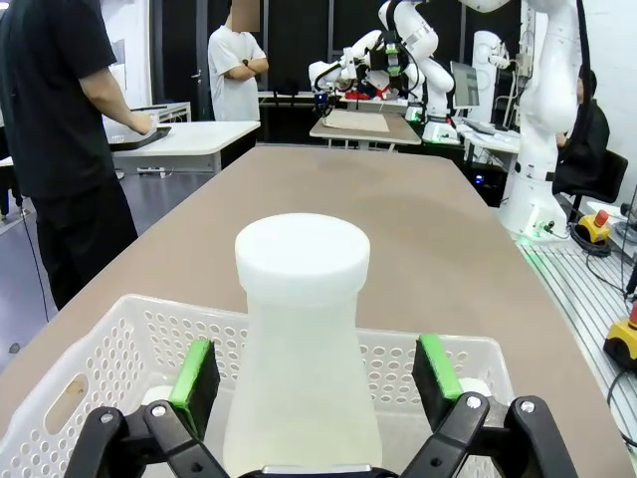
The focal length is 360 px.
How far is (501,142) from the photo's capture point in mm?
1881

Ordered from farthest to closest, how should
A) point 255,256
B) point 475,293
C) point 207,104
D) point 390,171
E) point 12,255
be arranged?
point 207,104 > point 12,255 > point 390,171 > point 475,293 > point 255,256

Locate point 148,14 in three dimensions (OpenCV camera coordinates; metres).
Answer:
(-2.442, -3.332, 4.046)

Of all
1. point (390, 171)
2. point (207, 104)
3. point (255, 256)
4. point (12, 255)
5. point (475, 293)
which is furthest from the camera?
point (207, 104)

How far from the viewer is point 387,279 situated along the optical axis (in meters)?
0.43

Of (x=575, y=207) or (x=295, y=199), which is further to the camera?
(x=575, y=207)

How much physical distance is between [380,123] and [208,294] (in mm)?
2064

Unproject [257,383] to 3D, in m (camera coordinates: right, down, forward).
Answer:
(-0.027, 0.061, 0.149)

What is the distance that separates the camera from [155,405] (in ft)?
0.30

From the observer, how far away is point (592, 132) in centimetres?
195.4

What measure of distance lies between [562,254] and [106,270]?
98.1cm

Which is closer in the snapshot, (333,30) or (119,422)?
(119,422)

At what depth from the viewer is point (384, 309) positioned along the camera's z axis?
376mm

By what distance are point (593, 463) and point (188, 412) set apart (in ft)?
0.99

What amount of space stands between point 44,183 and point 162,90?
4686mm

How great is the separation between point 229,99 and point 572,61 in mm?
2146

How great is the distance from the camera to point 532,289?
410 millimetres

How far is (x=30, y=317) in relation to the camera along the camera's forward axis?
158.9 centimetres

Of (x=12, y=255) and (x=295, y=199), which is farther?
(x=12, y=255)

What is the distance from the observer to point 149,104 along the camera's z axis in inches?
185.00

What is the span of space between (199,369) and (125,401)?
7.44 inches

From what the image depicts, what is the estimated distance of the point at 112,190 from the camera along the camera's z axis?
3.091 feet

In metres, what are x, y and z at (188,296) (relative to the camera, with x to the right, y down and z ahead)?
(-0.143, 0.057, 0.378)
